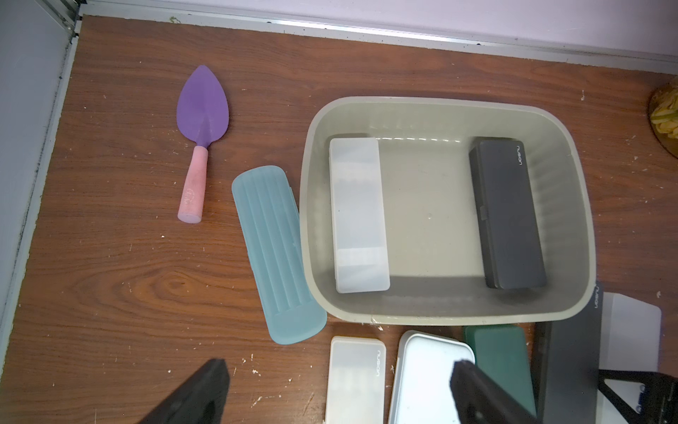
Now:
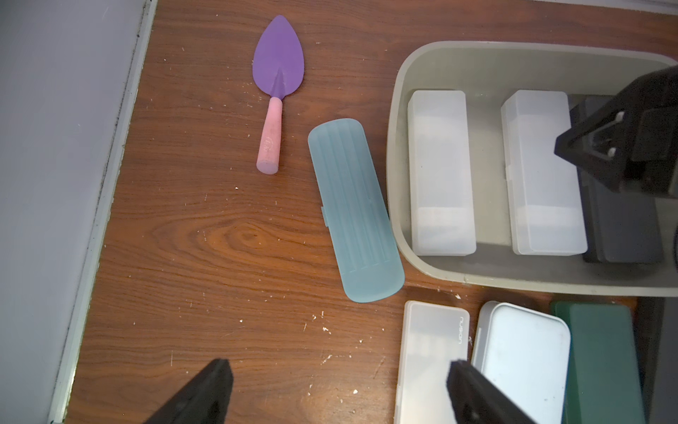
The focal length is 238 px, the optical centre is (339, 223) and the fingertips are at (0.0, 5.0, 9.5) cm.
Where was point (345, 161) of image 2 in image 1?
[269, 206]
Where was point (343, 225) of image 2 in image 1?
[268, 269]
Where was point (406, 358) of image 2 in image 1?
[331, 394]
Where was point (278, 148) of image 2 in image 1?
[201, 198]
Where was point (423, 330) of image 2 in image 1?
[346, 365]
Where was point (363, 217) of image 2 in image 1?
[287, 260]
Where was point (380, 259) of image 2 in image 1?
[304, 300]
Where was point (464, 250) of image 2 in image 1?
[380, 286]
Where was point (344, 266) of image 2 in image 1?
[268, 309]
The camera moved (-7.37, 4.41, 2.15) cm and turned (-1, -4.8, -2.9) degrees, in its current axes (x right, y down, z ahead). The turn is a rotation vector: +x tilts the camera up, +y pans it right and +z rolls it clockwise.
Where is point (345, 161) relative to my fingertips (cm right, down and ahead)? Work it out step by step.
In image 1: (269, 206)
Lens distortion: small
Corrected for the turn = (269, 206) rotated by (1, 4.8, 2.9) degrees = (291, 199)
Parallax in x = 291 − 345 = -54 px
Pixels from centre = 291 − 339 = -48 px
Depth = (focal length × move right − pixels from centre × move ahead) ÷ parallax = (238 × (-7.37) − (-48) × 2.15) ÷ (-54) = (-1754.06 − (-103.2)) ÷ (-54) = -1650.86 ÷ (-54) = 30.6 cm
Right of the camera ≈ 0.8 cm
Down from the camera ≈ -7.5 cm
From the fingertips = (right, down, depth) − fingertips = (0.8, -7.5, 30.6) − (0.0, 5.0, 9.5) = (0.8, -12.5, 21.1) cm
Would closing now pinch that exact spot? no
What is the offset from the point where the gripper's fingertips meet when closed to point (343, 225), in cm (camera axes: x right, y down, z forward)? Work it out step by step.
In image 1: (268, 269)
Lens distortion: small
Corrected for the turn = (268, 269) rotated by (1, 4.8, 2.9) degrees = (287, 261)
Parallax in x = 287 − 343 = -56 px
Pixels from centre = 287 − 339 = -52 px
Depth = (focal length × move right − pixels from centre × move ahead) ÷ parallax = (238 × (-7.37) − (-52) × 2.15) ÷ (-56) = (-1754.06 − (-111.8)) ÷ (-56) = -1642.26 ÷ (-56) = 29.3 cm
Right of the camera = (x − centre x) × depth ÷ focal length = (343 − 339) × 29.3 ÷ 238 = 0.5 cm
Down from the camera = (y − centre y) × depth ÷ focal length = (225 − 223) × 29.3 ÷ 238 = 0.2 cm
From the fingertips = (right, down, depth) − fingertips = (0.5, 0.2, 29.3) − (0.0, 5.0, 9.5) = (0.5, -4.8, 19.8) cm
Would closing now pinch that exact spot? no
